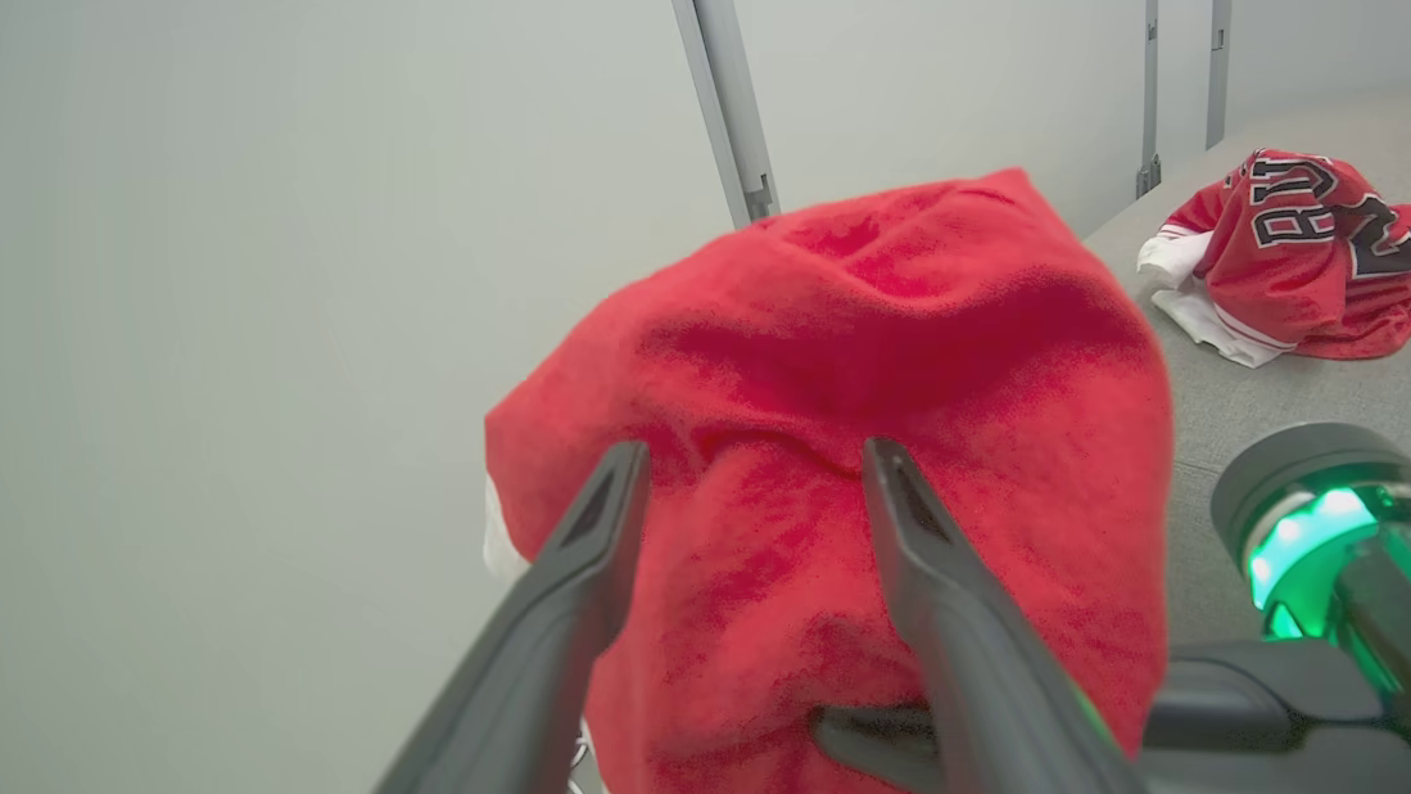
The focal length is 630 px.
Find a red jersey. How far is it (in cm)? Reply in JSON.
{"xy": [1312, 258], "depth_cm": 37.7}
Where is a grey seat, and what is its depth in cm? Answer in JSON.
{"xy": [1299, 393], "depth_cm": 38.6}
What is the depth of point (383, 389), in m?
0.507
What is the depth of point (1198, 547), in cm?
38.3
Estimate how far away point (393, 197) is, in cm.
48.3
